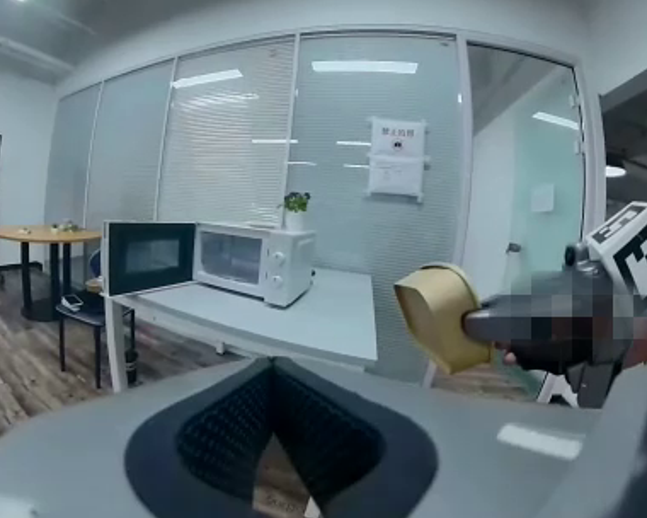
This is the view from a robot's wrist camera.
Camera distance of the spot at pixel (281, 235)? Round it. approximately 32 in
Where in the image do you see the microwave, and how far from the camera (in inches)? (259, 261), 35 in
Find any container. Give the pixel, then the depth in inches. (436, 312), 10 in
